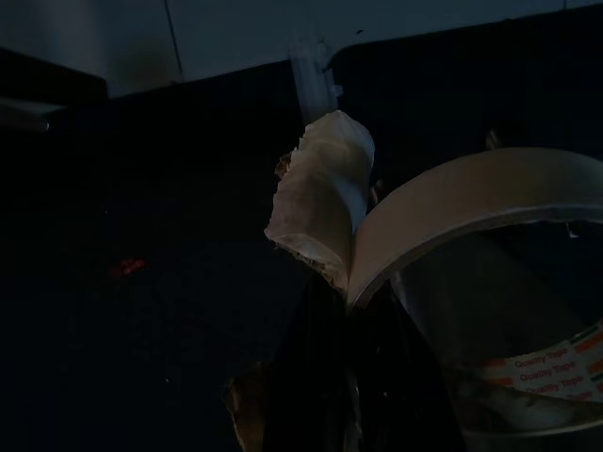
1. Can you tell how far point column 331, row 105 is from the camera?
0.602 meters
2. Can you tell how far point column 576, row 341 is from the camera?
0.113 meters
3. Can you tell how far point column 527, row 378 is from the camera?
0.115 meters
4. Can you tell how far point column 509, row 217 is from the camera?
0.067 meters
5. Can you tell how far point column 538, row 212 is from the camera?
0.066 meters
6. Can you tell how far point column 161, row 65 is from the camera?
0.595 meters
